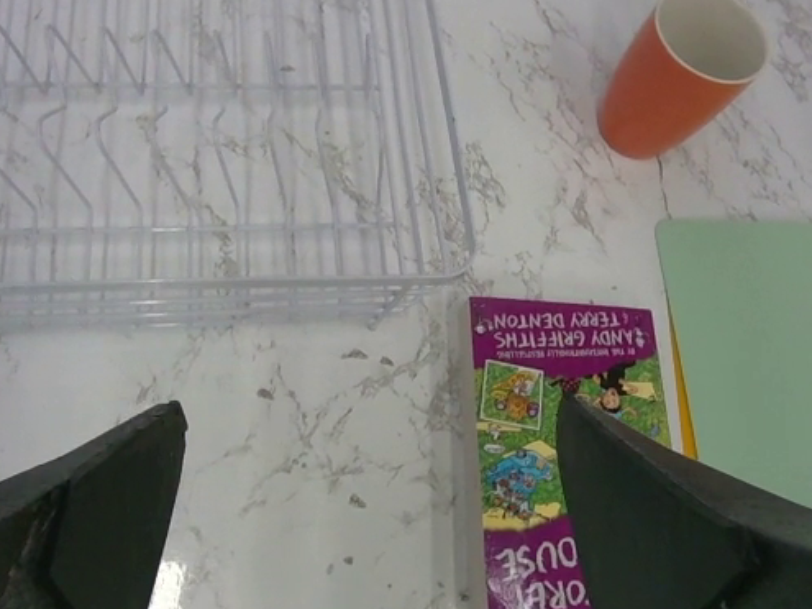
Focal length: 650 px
Which direction word would guide someone correctly about where the orange cup is relative to the purple book, right or left? right
Which side edge of the frame is the purple book farthest from: left or right? left
If the items were numbered upward starting from the bottom of the picture, which of the orange cup or the purple book gets the larger number? the orange cup
If the photo is trimmed a little at a time from the bottom, which of the orange cup or the purple book gets cut off first? the purple book
